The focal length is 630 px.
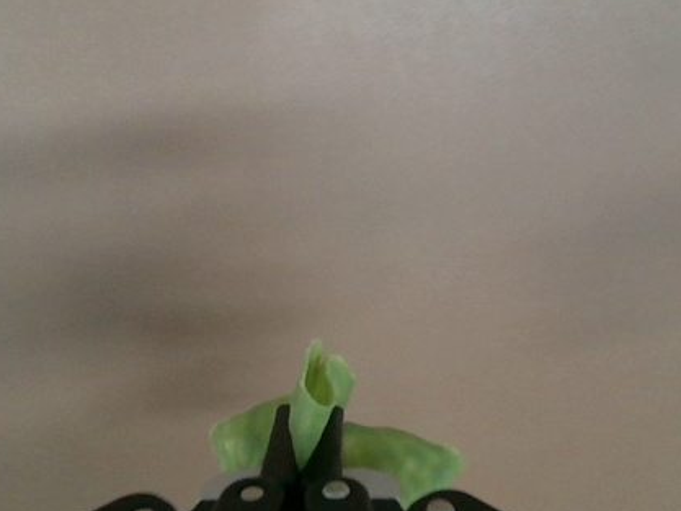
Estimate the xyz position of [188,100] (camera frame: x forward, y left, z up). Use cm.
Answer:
(36.0, 8.7, 9.0)

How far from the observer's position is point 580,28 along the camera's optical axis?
35.9cm

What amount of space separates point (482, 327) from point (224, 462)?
266 millimetres

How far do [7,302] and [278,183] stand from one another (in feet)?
0.597

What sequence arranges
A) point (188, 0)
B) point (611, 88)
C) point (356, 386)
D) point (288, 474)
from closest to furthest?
point (288, 474) < point (188, 0) < point (611, 88) < point (356, 386)

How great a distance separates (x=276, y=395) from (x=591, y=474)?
0.230 meters

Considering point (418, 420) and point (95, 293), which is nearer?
point (95, 293)

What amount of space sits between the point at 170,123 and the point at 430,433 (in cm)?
26.2

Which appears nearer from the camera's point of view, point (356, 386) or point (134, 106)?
point (134, 106)

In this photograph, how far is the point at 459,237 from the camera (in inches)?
15.50

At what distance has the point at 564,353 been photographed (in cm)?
42.3

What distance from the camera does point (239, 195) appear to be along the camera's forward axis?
0.378 meters

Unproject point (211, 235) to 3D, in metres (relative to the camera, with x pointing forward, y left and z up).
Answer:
(0.385, 0.078, 0.012)

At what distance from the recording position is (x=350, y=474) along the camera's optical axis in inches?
5.67

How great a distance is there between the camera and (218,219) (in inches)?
15.05

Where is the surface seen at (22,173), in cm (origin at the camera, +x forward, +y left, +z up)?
(36.8, 18.6, 4.8)

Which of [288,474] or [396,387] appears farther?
[396,387]

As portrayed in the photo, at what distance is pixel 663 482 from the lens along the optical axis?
0.459m

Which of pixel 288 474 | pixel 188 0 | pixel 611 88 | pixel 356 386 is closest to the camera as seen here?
pixel 288 474

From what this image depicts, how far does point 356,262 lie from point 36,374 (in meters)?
0.214

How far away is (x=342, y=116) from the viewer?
1.205 feet

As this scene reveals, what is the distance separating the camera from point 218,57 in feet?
1.161

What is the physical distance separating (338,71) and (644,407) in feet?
1.014
